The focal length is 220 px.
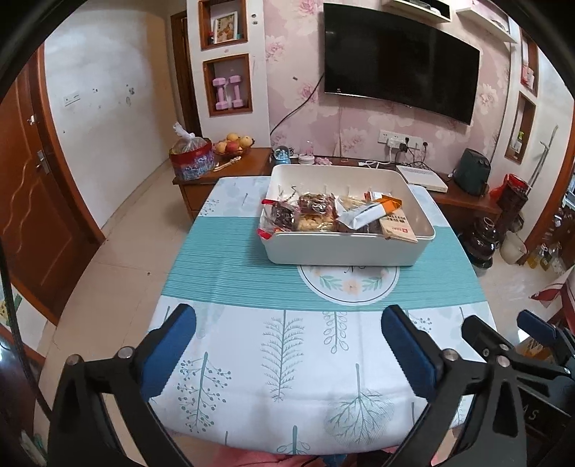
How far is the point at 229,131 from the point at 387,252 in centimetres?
126.2

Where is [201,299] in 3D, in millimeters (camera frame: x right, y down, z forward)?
(-147, 96, 354)

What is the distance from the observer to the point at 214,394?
243mm

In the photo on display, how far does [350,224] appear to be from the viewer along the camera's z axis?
0.33 meters

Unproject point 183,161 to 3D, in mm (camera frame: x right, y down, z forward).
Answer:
(-499, -399, 946)

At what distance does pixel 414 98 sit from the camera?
3.188 ft

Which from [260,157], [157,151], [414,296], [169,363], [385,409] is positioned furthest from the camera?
[157,151]

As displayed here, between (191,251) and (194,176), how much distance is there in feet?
2.39

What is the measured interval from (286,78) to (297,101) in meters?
0.17

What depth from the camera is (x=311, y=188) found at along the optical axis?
539mm

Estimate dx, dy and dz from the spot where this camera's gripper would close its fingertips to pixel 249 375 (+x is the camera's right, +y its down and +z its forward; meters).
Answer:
(-0.050, 0.149, 0.135)

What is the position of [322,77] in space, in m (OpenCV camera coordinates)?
(0.216, -0.990, 1.036)

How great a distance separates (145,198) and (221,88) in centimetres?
133.8

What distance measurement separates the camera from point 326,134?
51.35 inches

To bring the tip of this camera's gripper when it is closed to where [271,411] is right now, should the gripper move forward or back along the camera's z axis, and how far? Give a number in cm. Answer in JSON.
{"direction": "forward", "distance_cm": 9.9}

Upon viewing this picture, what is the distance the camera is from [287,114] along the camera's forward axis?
1.23m

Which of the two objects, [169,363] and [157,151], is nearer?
[169,363]

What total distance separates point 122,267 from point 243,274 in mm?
1365

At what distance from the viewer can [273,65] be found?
1.00m

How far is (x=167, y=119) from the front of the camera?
2075mm

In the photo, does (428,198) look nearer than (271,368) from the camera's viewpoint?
No

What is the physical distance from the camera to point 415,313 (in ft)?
1.05

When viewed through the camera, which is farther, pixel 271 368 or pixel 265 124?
pixel 265 124

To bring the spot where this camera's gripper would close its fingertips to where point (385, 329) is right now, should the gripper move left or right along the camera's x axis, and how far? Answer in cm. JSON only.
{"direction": "right", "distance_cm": 4.9}

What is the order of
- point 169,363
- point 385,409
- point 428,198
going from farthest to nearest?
point 428,198
point 385,409
point 169,363

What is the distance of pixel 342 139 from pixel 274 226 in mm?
1227

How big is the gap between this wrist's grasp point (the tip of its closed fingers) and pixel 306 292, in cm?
23.9
